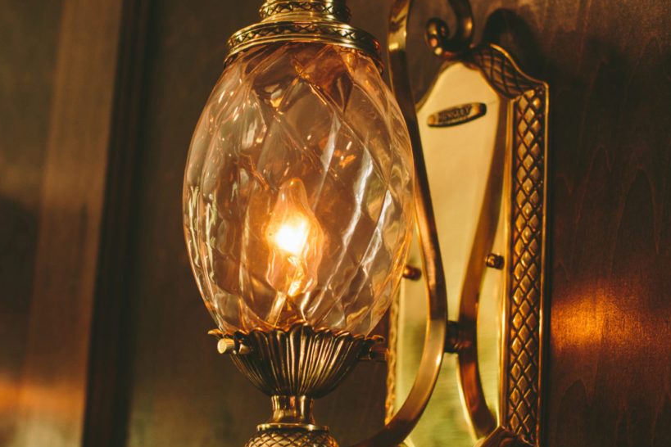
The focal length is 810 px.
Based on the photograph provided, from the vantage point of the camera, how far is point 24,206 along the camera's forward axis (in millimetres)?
1045

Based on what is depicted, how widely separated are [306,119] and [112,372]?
1.80ft

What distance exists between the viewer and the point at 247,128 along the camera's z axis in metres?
0.47

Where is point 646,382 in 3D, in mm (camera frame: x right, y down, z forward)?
(197, 101, 530)

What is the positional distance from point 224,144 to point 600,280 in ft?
0.90

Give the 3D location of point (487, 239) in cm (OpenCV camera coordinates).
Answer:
(11, 1, 61)

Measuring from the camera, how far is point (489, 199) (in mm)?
613

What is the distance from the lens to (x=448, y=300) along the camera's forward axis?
63 cm

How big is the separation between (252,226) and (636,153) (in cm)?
27

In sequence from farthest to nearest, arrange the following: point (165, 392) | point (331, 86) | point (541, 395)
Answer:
1. point (165, 392)
2. point (541, 395)
3. point (331, 86)

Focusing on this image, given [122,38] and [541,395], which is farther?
[122,38]

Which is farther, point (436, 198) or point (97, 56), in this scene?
point (97, 56)

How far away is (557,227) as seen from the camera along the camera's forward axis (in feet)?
1.95

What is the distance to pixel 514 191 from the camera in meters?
0.60

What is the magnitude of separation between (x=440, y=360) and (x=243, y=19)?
49 centimetres

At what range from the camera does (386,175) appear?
0.47 metres

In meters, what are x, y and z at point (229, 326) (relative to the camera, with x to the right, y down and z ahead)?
(-0.06, 0.06, 0.47)

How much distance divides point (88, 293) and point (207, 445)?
9.0 inches

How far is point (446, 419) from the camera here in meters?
0.61

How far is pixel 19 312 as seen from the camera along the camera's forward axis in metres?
1.01

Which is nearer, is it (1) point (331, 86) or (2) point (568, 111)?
(1) point (331, 86)

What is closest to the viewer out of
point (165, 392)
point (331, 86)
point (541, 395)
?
point (331, 86)

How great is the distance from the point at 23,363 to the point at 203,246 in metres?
0.61
